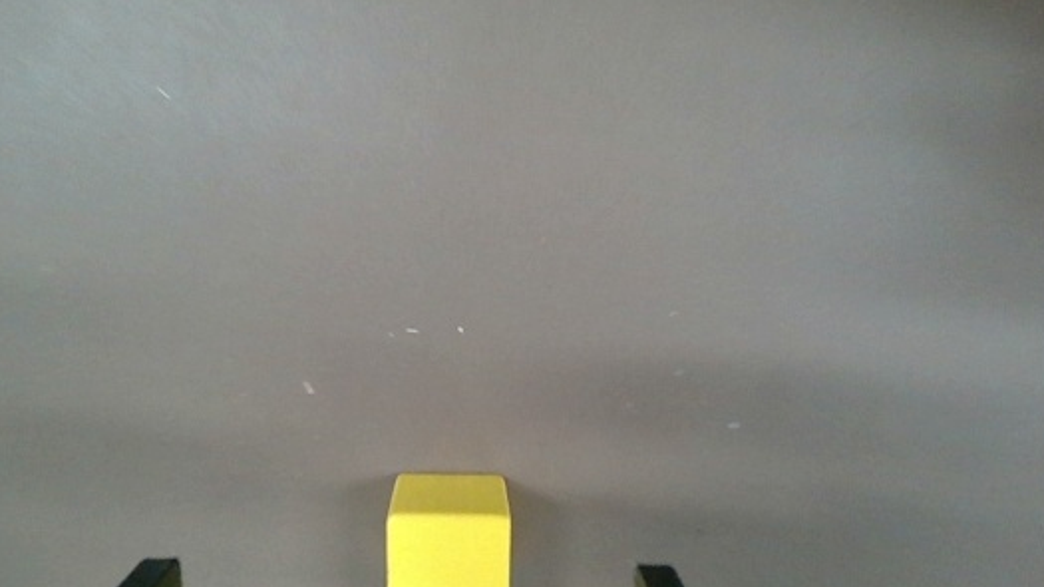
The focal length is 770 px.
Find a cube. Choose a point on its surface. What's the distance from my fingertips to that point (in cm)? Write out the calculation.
Where the fingertips would meet: at (415, 583), depth ≈ 16.4 cm
Cube: at (448, 550), depth ≈ 31.5 cm
Forward = object depth - fingertip depth = 31.5 - 16.4 = 15.1 cm
Right of the fingertips ≈ 0.3 cm
Down from the fingertips ≈ 4.1 cm
Total distance = √(forward² + right² + down²) = √(15.1² + 0.3² + 4.1²) = 15.6 cm
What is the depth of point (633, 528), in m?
0.36
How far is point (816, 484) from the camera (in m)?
0.35
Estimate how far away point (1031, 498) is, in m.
0.35
